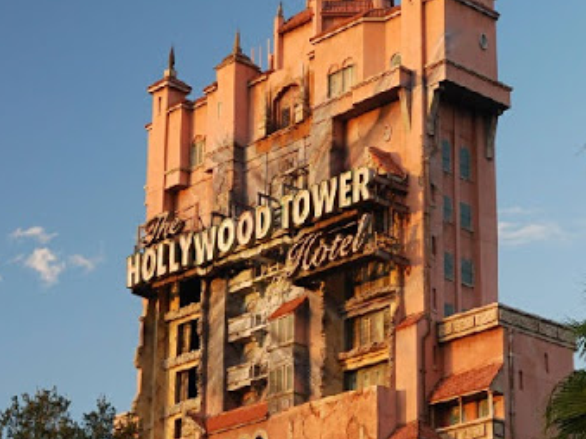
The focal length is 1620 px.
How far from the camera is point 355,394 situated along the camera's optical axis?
62.5 metres

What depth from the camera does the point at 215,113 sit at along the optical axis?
7634 centimetres

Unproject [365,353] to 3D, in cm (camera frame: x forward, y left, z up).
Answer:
(6536, -294, -542)

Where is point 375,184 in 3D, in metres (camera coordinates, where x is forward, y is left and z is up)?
(64.05, -3.28, 1.40)

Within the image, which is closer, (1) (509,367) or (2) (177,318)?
(1) (509,367)

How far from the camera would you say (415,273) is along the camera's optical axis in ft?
210

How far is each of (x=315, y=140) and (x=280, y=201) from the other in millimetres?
3047

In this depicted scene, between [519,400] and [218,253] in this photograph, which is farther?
[218,253]

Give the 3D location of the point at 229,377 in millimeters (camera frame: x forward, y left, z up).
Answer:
(70094, 2770, -6852)

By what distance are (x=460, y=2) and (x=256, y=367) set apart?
17.5m

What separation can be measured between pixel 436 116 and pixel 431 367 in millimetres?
10493

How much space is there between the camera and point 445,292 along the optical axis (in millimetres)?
64729

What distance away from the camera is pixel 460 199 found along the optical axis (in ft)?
219

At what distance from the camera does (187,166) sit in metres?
77.5

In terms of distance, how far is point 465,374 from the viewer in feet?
201

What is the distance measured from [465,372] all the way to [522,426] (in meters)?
3.14

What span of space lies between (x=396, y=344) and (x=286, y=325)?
5.89m

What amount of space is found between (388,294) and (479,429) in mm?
7809

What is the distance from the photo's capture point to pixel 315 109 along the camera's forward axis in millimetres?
70230

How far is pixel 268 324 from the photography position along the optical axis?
224 feet
